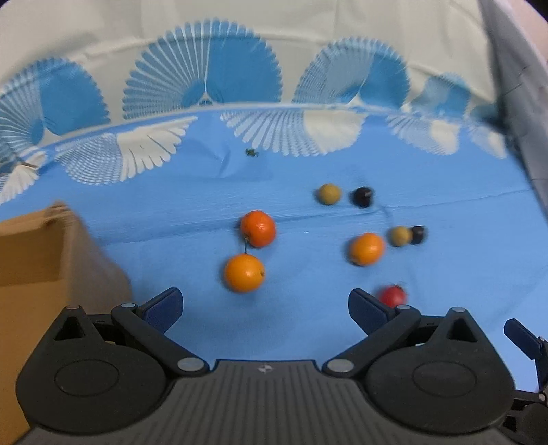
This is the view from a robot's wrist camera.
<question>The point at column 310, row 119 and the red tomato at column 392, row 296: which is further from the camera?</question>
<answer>I think the point at column 310, row 119.</answer>
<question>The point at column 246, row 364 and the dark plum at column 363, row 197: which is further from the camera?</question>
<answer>I think the dark plum at column 363, row 197.</answer>
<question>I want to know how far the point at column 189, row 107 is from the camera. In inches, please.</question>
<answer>Somewhere near 14.9 inches.</answer>
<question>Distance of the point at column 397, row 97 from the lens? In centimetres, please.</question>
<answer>The camera is 45.1 centimetres from the point at column 397, row 97.</answer>
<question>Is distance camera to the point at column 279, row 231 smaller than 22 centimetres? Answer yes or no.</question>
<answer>no</answer>
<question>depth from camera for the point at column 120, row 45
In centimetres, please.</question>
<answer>I'd say 26.1 centimetres.</answer>
